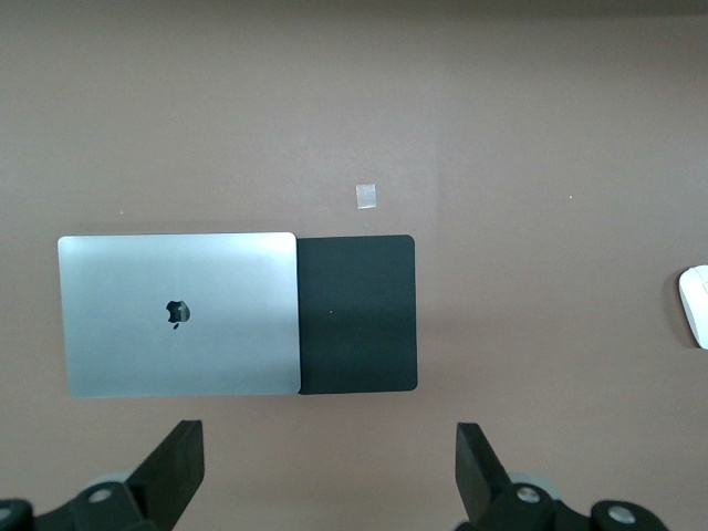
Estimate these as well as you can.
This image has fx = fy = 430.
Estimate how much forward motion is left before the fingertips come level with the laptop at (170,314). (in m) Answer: 0.379m.
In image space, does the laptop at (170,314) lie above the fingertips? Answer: Yes.
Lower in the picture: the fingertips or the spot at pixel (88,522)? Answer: The spot at pixel (88,522).
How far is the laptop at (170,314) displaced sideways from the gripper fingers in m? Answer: 0.228m left.
